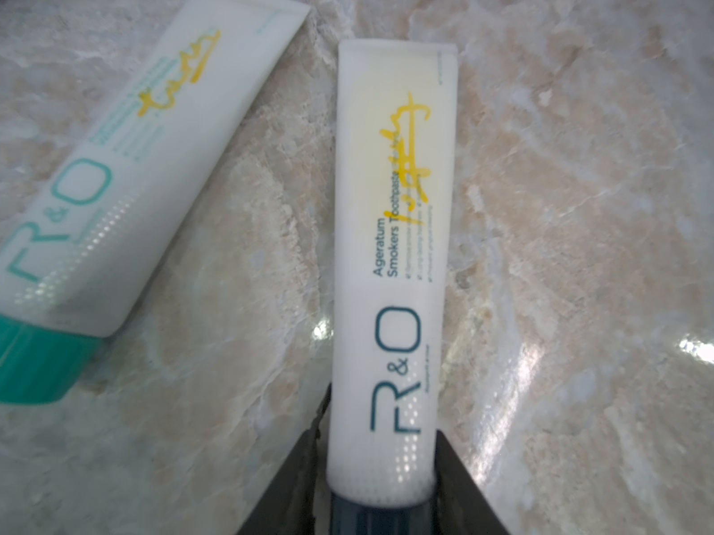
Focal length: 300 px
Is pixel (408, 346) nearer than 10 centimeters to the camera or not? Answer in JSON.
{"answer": true}
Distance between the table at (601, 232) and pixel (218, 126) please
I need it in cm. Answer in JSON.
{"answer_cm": 14.4}
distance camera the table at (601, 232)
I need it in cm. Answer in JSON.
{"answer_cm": 11.0}
